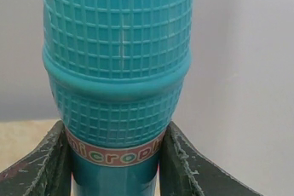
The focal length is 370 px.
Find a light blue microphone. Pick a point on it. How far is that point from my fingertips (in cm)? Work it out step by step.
Where the fingertips would meet: pixel (120, 130), depth ≈ 14.9 cm
Light blue microphone: pixel (118, 34), depth ≈ 9.1 cm
Ahead = object depth − fingertip depth = 9.1 − 14.9 = -5.8 cm
Right of the fingertips ≈ 0.1 cm
Down from the fingertips ≈ -3.2 cm
Distance = √(ahead² + right² + down²) = √((-5.8)² + 0.1² + (-3.2)²) = 6.6 cm
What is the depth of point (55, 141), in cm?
11.8
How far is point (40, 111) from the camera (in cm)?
93.4
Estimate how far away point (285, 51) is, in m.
0.73
